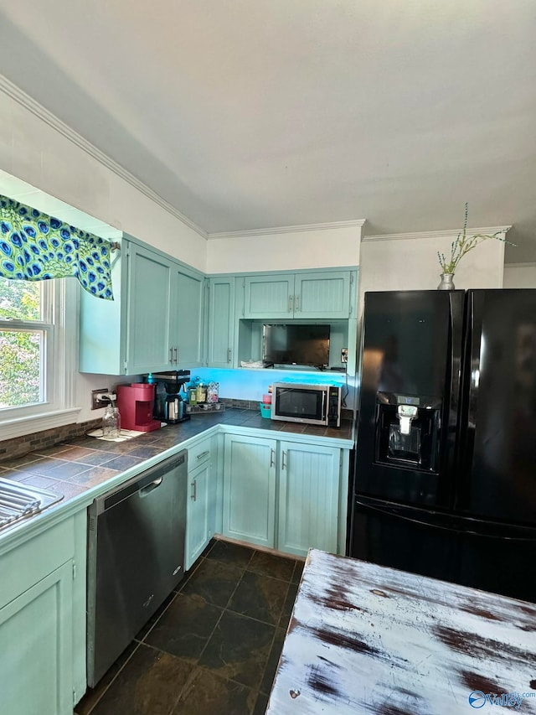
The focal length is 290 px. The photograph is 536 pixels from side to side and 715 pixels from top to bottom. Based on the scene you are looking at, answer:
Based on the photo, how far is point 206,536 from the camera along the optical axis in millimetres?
2133

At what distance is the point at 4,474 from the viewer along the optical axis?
132cm

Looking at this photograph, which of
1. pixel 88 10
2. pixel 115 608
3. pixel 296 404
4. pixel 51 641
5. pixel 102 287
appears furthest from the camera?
pixel 296 404

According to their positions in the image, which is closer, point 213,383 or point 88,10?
point 88,10

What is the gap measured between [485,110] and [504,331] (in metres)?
0.97

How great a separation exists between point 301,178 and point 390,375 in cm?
125

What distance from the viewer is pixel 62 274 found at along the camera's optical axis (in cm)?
153

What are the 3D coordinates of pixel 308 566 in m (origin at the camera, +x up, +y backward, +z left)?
(-0.62, -0.88, -0.12)

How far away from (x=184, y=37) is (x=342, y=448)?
2.11 metres

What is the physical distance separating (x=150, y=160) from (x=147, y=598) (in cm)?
234

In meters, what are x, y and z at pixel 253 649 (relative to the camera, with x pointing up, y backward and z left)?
(-1.47, -1.49, 0.07)

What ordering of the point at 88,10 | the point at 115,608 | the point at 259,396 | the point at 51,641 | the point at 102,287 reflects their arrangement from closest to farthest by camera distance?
1. the point at 88,10
2. the point at 51,641
3. the point at 115,608
4. the point at 102,287
5. the point at 259,396

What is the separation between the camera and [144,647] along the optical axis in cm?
147

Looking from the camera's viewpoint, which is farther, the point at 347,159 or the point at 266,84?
the point at 347,159

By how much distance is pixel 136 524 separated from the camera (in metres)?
1.44

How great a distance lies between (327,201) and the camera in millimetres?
1984

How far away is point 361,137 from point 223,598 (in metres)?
2.61

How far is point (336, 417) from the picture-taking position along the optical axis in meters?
2.27

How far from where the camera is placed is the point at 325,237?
2338 mm

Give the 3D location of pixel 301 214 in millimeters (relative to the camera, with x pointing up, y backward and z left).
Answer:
(1065, -2186, -252)

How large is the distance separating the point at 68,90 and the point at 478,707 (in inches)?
85.5

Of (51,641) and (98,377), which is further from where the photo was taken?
(98,377)

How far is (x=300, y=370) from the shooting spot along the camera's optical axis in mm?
2521
